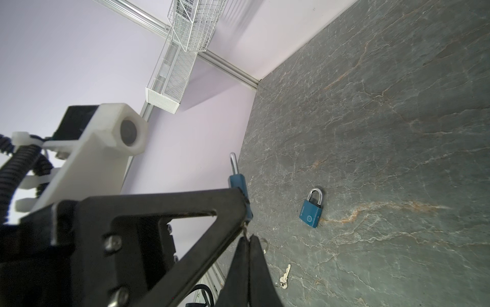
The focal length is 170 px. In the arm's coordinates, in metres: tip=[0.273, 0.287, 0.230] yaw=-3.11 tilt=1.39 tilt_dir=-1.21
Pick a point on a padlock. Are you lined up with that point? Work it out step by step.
Padlock: pixel (240, 185)
Spot straight below the gripper: (246, 246)
Gap right in the image ~ 0.011 m (measured in the arm's xy plane; from this camera angle, the point appears left of the landing spot)
Gap up in the image ~ 0.027 m
Image right, in the arm's axes = (cos(yaw), sin(yaw)) = (cos(-3.11), sin(-3.11)) = (-1.000, -0.032)
Image up, in the arm's axes = (-sin(yaw), cos(yaw)) = (0.032, -1.000)
Move = gap right * image right + gap up * image up = 0.011 * (-1.000, -0.032) + 0.027 * (0.032, -1.000) = (-0.010, -0.027) m
Goal = tip + move = (0.273, 0.287) + (-0.010, -0.027) = (0.263, 0.260) m
Distance to move = sqrt((-0.010)**2 + (-0.027)**2) = 0.029 m
Lined up (within 0.02 m)? 0.029 >= 0.02, so no
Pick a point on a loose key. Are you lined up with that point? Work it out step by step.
Loose key: pixel (285, 276)
Spot straight below the gripper: (246, 246)
Gap right in the image ~ -0.221 m (measured in the arm's xy plane; from this camera angle, the point appears right of the landing spot)
Gap up in the image ~ 0.023 m (measured in the arm's xy plane; from this camera angle, the point appears below the landing spot)
Image right, in the arm's axes = (cos(yaw), sin(yaw)) = (cos(-3.11), sin(-3.11)) = (-1.000, -0.032)
Image up, in the arm's axes = (-sin(yaw), cos(yaw)) = (0.032, -1.000)
Move = gap right * image right + gap up * image up = -0.221 * (-1.000, -0.032) + 0.023 * (0.032, -1.000) = (0.222, -0.016) m
Goal = tip + move = (0.273, 0.287) + (0.222, -0.016) = (0.495, 0.271) m
Distance to move = sqrt(0.222**2 + (-0.016)**2) = 0.223 m
Lined up (within 0.02 m)? 0.223 >= 0.02, so no
